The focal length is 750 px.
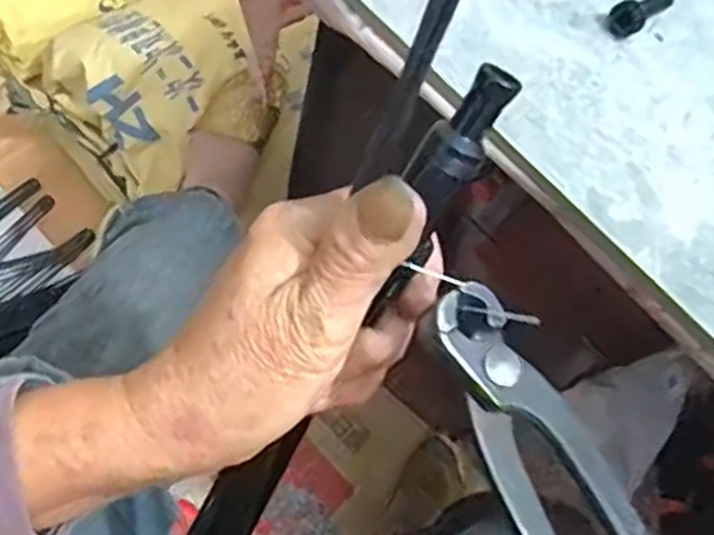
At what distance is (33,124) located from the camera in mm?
1173

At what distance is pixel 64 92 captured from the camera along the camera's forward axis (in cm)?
104.3

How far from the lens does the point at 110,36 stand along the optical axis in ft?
3.24

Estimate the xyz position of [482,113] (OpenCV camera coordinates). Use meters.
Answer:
(0.035, -0.044, 0.217)

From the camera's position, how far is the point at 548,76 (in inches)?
15.70

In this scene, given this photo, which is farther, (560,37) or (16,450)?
(560,37)

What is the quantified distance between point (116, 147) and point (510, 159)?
752 millimetres

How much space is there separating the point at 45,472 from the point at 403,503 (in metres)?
0.85

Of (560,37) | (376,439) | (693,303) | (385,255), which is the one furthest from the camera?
(376,439)

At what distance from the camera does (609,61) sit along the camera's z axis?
0.41 metres

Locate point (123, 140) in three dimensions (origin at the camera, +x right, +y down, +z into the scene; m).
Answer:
(-0.315, -0.171, 0.993)

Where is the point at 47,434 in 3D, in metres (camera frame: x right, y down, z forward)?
(-0.099, 0.053, 0.233)

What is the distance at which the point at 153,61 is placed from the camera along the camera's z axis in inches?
37.84

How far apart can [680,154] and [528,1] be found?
11.3 centimetres

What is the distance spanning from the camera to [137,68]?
0.97 m

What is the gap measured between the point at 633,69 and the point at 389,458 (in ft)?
2.51

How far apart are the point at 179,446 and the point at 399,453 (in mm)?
863

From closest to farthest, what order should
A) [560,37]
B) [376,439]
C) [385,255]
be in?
[385,255] → [560,37] → [376,439]

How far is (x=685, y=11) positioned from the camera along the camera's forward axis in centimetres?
42.6

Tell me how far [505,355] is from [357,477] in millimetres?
895

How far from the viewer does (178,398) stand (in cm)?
23.0

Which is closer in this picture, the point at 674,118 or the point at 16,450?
the point at 16,450
